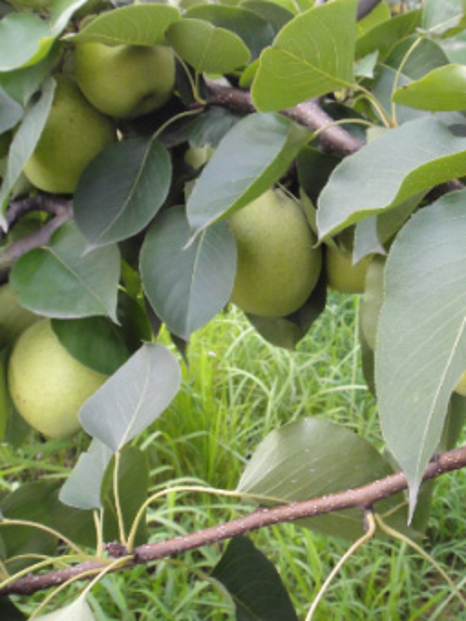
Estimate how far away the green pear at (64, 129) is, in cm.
71.4
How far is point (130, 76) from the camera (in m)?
0.671
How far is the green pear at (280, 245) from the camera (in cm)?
71.9
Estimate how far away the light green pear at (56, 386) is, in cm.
75.1
